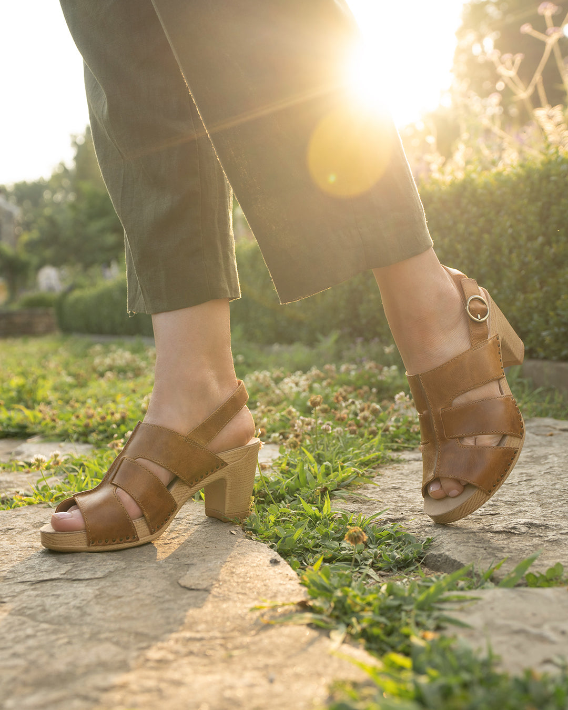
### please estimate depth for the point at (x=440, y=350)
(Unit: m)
0.745 metres from the camera.

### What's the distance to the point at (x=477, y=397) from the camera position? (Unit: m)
Around 0.743 metres.

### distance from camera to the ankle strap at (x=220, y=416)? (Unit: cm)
79.7 centimetres from the camera.

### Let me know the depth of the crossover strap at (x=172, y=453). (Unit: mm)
Maybe 765 millimetres.

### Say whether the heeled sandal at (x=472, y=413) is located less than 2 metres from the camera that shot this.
Yep.

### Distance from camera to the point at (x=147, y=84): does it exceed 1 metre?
Nope.

